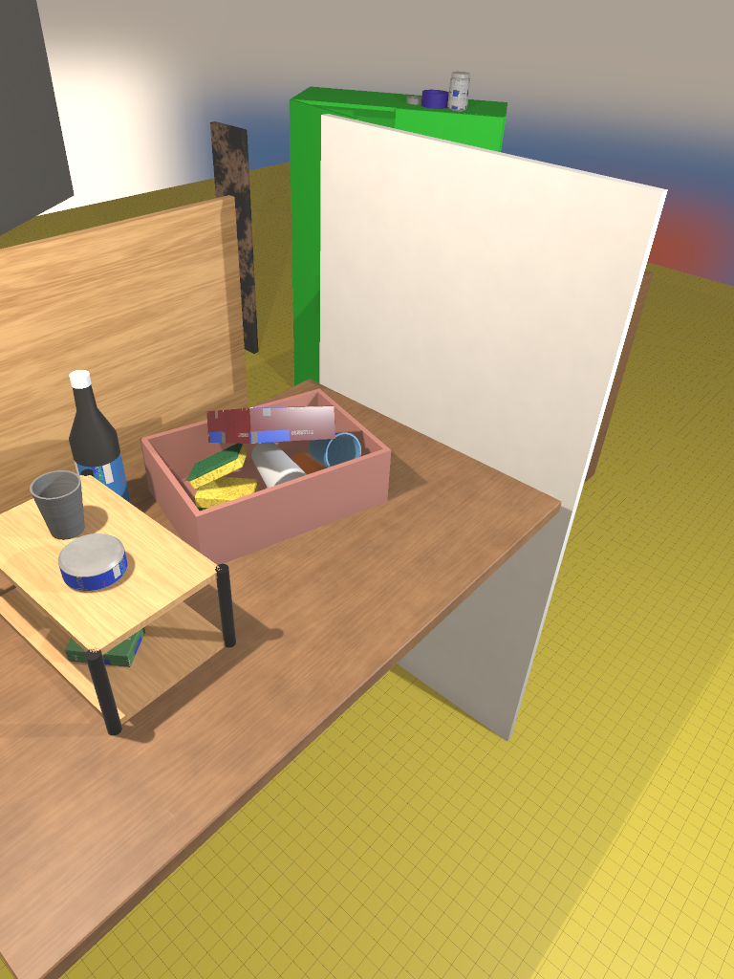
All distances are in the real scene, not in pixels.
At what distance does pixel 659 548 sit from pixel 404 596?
5.790 feet

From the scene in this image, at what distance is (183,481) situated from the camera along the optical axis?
1.405 metres

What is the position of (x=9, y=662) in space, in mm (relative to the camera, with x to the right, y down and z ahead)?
(-524, 252, 1049)

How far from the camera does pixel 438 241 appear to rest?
1.396 metres

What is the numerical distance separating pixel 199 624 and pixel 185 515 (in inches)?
7.60

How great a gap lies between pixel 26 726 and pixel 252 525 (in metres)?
0.449

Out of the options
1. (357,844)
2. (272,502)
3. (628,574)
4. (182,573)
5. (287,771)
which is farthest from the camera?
(628,574)

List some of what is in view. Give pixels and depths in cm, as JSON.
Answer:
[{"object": "cup", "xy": [274, 465], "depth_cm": 129.6}]

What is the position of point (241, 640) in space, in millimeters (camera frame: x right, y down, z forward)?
(-193, 231, 1101)

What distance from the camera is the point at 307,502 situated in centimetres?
126.7

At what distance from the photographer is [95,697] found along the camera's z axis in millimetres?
994

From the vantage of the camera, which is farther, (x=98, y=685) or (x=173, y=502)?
(x=173, y=502)

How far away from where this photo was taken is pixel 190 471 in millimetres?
1403

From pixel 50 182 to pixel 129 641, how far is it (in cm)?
544.2

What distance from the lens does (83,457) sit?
1174 millimetres

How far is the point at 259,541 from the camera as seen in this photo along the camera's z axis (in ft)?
4.110

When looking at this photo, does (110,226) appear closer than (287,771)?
Yes

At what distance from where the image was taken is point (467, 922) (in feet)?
5.238
